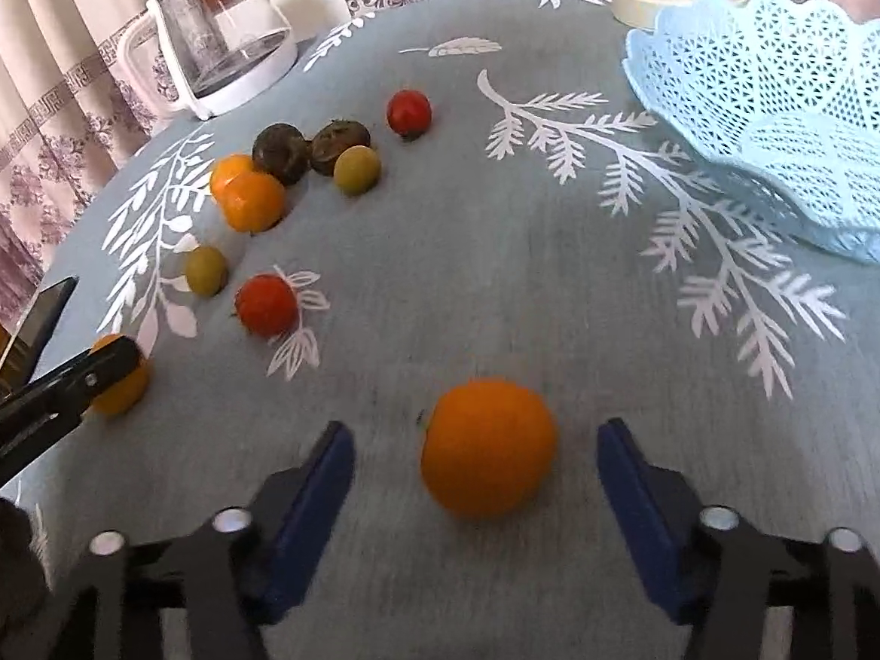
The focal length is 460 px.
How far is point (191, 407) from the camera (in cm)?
18.1
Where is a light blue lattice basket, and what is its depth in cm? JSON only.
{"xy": [846, 131], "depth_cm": 18.1}
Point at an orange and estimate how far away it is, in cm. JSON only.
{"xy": [490, 437], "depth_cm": 11.2}
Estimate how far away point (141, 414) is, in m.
0.19
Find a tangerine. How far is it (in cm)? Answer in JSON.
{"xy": [252, 203], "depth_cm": 23.5}
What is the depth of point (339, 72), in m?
0.39
